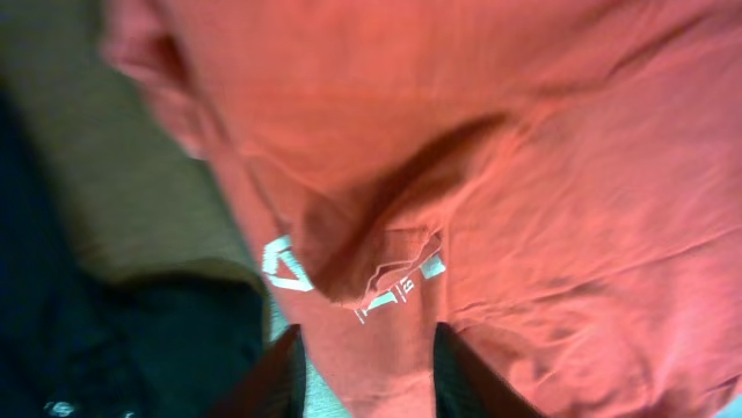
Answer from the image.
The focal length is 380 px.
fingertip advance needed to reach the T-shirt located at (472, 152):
0.132 metres
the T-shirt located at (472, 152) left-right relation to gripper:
right
